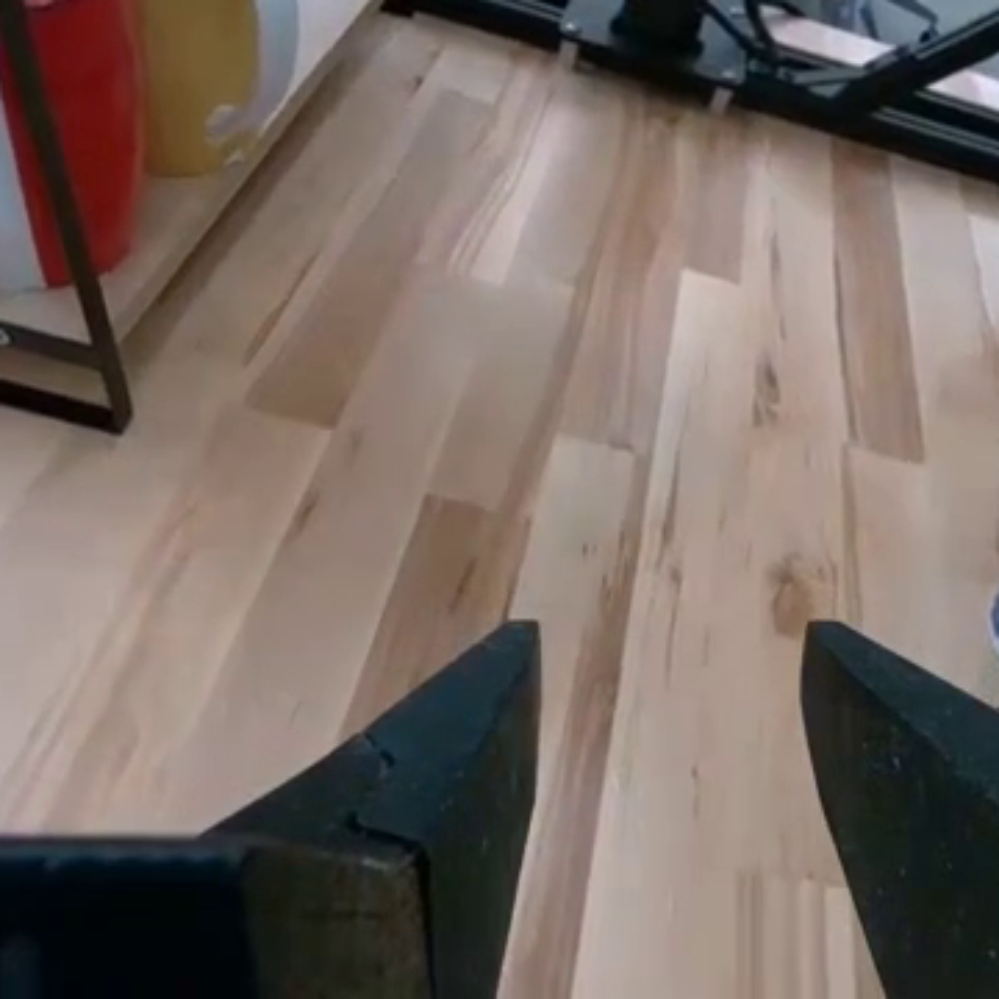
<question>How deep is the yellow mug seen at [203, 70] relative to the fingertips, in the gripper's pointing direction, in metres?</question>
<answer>0.275 metres.</answer>
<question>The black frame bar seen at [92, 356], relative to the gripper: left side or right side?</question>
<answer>Left.</answer>
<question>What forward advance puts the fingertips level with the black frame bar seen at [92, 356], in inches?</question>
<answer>8.4 inches.</answer>
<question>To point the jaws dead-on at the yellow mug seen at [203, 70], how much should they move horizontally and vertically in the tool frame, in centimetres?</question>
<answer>Left by 16.2 centimetres, then up by 9.5 centimetres.</answer>
